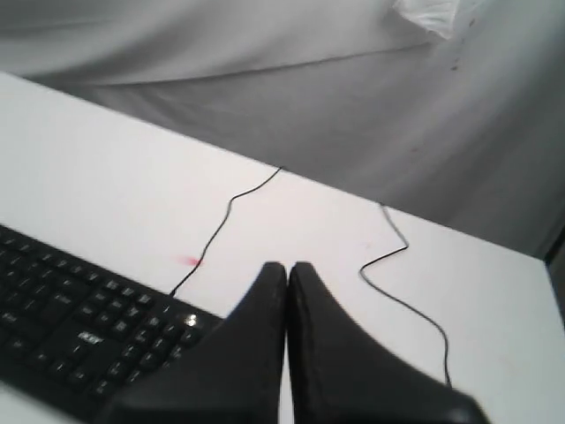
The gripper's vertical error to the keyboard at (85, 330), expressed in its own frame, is 187 mm down.
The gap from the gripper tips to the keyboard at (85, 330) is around 353 mm.
